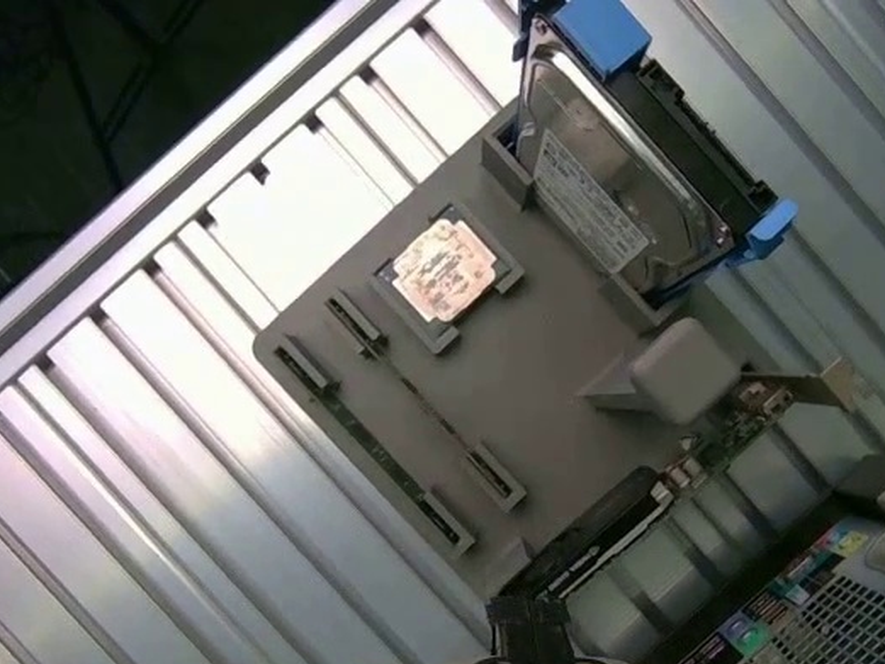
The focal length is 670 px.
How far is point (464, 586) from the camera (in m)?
0.371
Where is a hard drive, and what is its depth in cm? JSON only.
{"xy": [629, 168], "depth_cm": 23.3}
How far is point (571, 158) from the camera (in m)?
0.268
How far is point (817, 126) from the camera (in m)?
0.372
